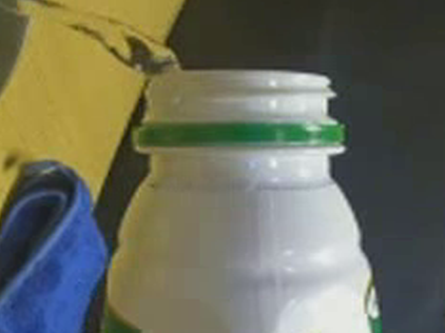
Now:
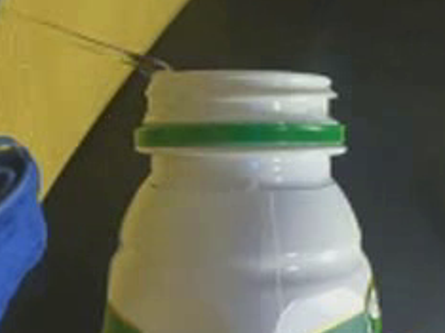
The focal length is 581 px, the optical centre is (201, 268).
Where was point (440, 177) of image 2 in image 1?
out of view
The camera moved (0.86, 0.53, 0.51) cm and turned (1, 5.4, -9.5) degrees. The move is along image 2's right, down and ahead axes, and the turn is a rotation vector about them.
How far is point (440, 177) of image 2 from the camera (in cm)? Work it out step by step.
Same point in image 1: out of view, so can't triangulate
Depth ≈ 58.3 cm
